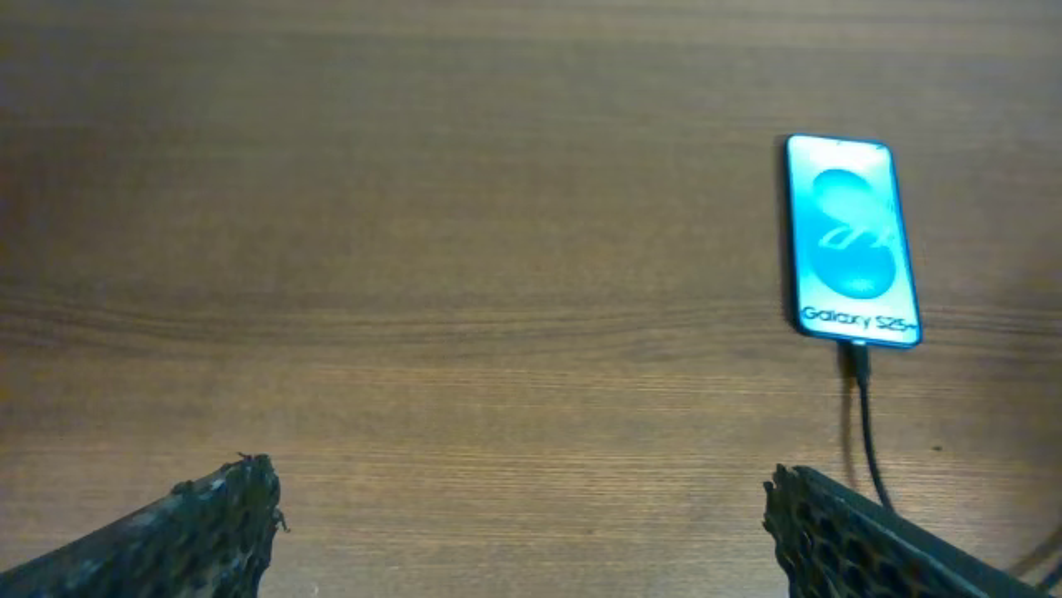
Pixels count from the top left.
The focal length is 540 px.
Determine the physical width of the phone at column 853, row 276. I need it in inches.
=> 3.1 in.
